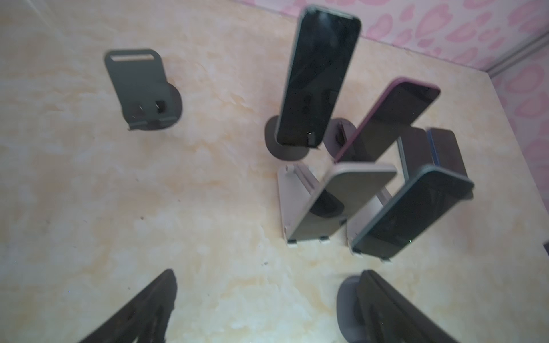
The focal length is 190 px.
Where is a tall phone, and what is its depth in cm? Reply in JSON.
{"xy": [328, 31], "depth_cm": 20.1}
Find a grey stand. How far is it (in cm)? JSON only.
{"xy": [340, 130], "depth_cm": 36.1}
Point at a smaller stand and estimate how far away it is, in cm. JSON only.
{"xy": [284, 153], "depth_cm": 32.1}
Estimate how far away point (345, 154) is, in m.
0.308
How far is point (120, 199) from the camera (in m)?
0.245
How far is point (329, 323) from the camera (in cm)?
26.1
